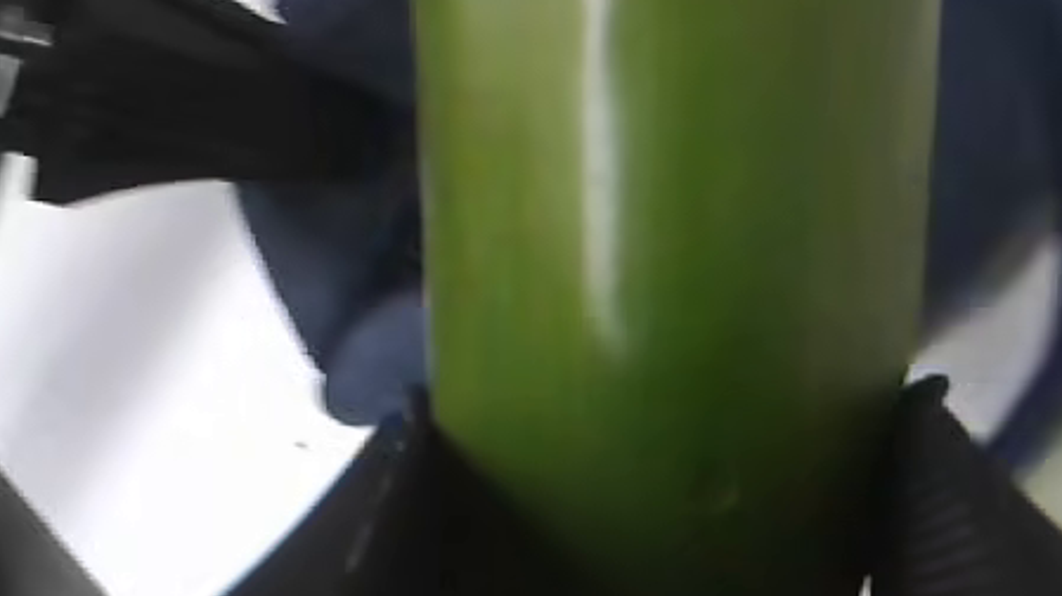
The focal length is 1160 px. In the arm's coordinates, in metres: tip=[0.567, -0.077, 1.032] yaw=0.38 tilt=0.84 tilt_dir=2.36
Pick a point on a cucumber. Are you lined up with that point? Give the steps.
Cucumber: at (668, 55)
Where the gripper would land, going straight down: (661, 470)
Error right in the picture ≈ 0.017 m
Error up in the picture ≈ 0.027 m
Picture right, in the arm's axes = (cos(yaw), sin(yaw)) = (cos(0.38), sin(0.38)) = (0.929, 0.371)
Picture up, in the arm's axes = (-sin(yaw), cos(yaw)) = (-0.371, 0.929)
Move = error right × picture right + error up × picture up = 0.017 × (0.929, 0.371) + 0.027 × (-0.371, 0.929) = (0.006, 0.031) m
Goal = tip + move = (0.567, -0.077) + (0.006, 0.031) = (0.573, -0.046) m
Length of the move = √(0.006² + 0.031²) = 0.032 m
Lined up (within 0.02 m)? 0.032 ≥ 0.02, so no
